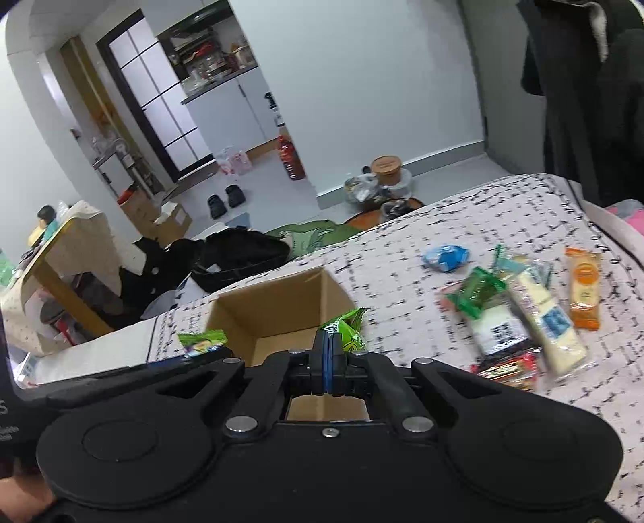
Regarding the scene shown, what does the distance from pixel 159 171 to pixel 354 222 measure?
260.9 cm

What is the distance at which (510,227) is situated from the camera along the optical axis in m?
0.380

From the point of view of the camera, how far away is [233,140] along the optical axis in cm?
235.4

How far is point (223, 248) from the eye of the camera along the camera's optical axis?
1.152 metres

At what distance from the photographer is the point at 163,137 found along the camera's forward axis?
263.9 cm

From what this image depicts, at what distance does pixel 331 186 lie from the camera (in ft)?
4.860

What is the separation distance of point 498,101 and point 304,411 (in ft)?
4.649

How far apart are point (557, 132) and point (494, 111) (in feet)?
3.225

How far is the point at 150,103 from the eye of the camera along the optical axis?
2.352 m

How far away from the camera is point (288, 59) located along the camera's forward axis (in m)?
1.043

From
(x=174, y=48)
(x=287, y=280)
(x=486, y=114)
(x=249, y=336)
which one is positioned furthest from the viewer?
(x=174, y=48)

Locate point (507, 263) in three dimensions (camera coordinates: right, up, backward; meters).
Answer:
(0.209, 0.002, -0.313)

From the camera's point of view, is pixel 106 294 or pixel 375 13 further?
pixel 106 294

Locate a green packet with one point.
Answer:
(350, 328)

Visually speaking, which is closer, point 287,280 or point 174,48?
point 287,280

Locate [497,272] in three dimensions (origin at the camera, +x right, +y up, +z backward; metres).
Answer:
(0.202, -0.008, -0.326)

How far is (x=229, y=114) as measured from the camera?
7.200 feet

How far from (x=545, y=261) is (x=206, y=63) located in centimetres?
283.6
